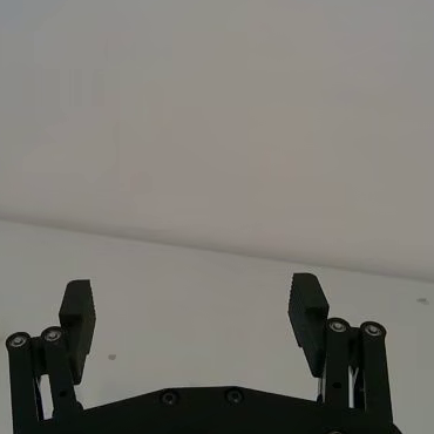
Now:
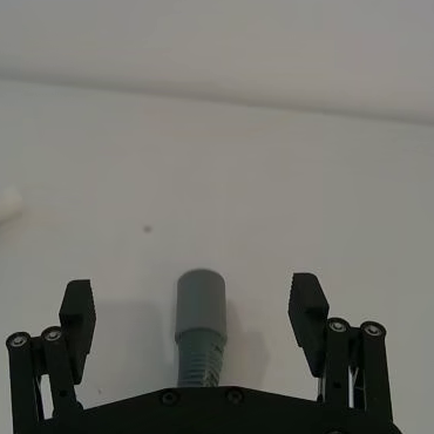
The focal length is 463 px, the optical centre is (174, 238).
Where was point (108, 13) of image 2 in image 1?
[94, 174]
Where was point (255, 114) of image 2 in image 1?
[217, 261]
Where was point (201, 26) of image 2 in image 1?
[172, 187]
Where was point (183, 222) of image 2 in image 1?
[148, 354]
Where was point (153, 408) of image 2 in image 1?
on the gripper
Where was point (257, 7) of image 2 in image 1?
[218, 175]
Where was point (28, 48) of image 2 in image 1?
[22, 198]
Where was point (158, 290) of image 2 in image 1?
hidden
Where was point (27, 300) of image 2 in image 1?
out of view
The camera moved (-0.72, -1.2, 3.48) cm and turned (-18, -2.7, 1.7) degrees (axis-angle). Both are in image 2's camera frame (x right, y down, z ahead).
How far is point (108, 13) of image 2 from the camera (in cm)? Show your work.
Match in image 1: (94, 174)
Lens distortion: small
Without the rotation = (94, 174) rotated by (18, 2.7, -1.7) degrees = (105, 17)
Parallax in y = 17 - 13 = 4 px, too small to triangulate
Estimated depth ≈ 38.5 cm
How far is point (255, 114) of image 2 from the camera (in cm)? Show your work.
Match in image 1: (217, 261)
Lens distortion: small
Without the rotation = (217, 261) rotated by (18, 2.7, -1.7) degrees = (240, 111)
Parallax in x = 240 - 255 = -15 px
Pixels from centre = 240 - 174 = 66 px
Depth = (focal length × move right - pixels from centre × move ahead) / parallax = (463 × (-0.72) - 66 × 3.48) / (-15) = (-333.36 - 229.68) / (-15) = -563.04 / (-15) = 37.5 cm
